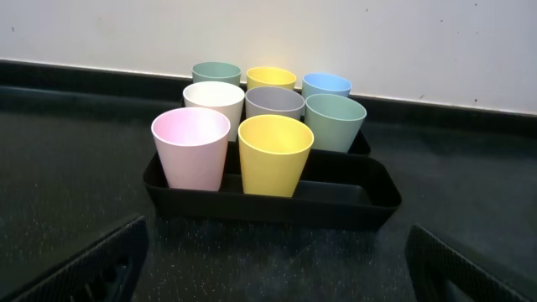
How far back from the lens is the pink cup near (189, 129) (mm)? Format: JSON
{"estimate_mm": 294}

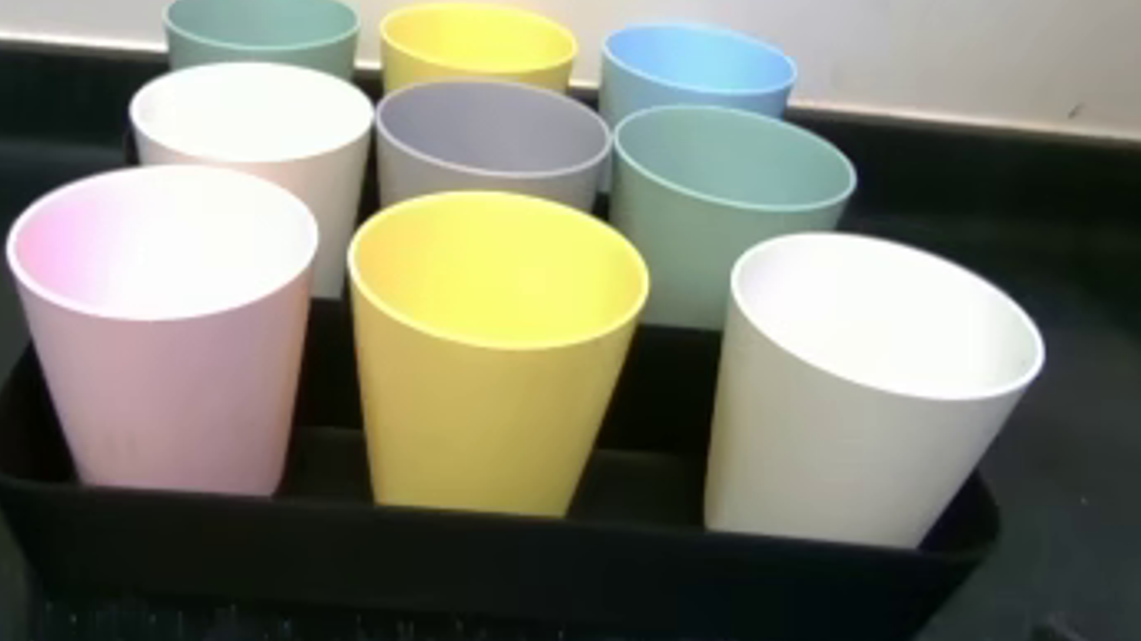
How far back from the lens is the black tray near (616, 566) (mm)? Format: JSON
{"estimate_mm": 264}

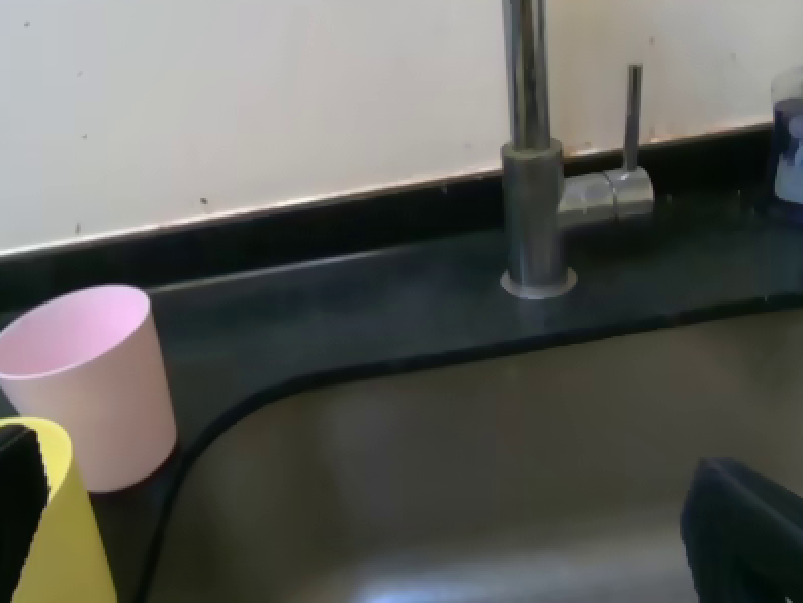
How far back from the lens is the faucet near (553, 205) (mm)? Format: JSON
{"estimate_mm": 409}

